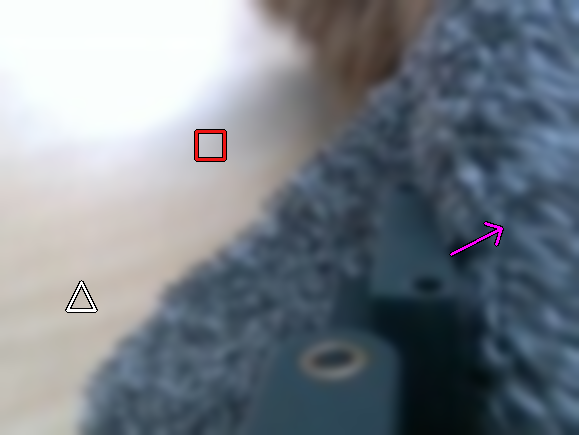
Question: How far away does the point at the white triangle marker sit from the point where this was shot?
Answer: 21.6 cm.

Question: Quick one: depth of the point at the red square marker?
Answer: 25.9 cm.

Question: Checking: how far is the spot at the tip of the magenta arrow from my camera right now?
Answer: 8.7 cm.

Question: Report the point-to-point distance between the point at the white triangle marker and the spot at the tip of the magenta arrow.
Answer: 14.9 cm.

